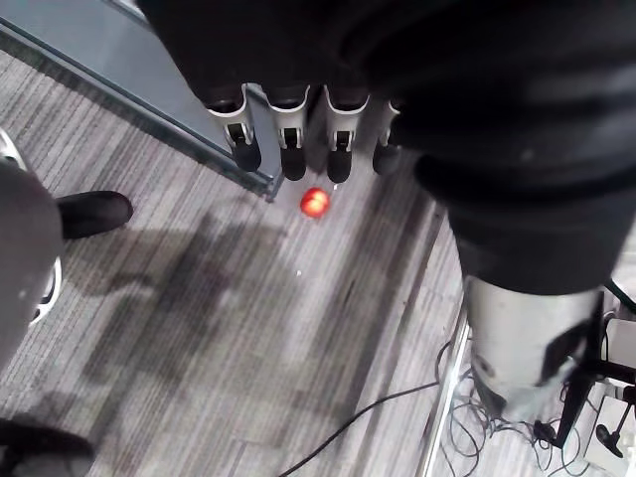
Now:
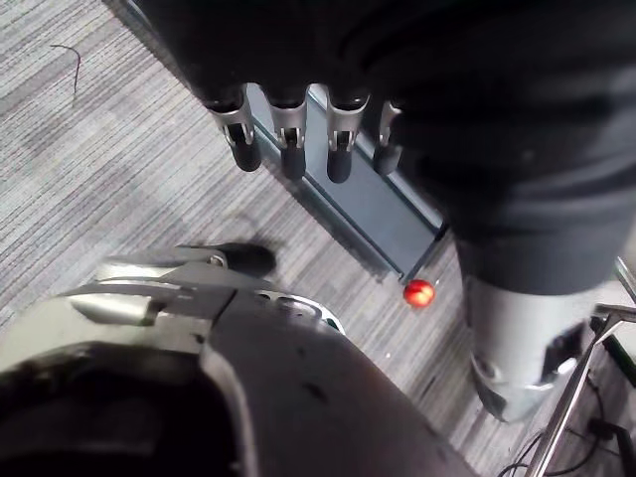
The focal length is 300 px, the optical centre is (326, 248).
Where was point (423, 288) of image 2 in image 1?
[315, 195]
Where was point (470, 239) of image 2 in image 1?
on the gripper
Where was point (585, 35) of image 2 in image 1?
on the gripper
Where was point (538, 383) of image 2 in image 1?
on the gripper
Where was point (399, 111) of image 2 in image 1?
on the gripper
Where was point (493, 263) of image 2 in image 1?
on the gripper
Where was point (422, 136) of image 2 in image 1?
on the gripper
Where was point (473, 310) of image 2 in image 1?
on the gripper
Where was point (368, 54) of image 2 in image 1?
on the gripper
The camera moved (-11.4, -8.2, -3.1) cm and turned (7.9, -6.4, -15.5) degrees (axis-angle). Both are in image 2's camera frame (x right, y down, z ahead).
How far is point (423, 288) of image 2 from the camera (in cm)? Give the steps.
Same point in image 1: (315, 195)
Lens distortion: small
With the camera's turn undone = (315, 195) rotated by (-7.9, 6.4, 15.5) degrees = (357, 240)
Disparity in x = 357 - 423 = -66 px
Pixels from centre = 357 - 326 = 31 px
Depth = (focal length · move right - pixels from centre · move ahead) / disparity = (300 · (-11.4) - 31 · (-3.1)) / (-66) = (-3420 - (-96.1)) / (-66) = -3323.9 / (-66) = 50.4 cm
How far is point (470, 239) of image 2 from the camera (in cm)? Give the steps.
Same point in image 1: it moves with the camera, so can't triangulate
Depth ≈ 7.4 cm
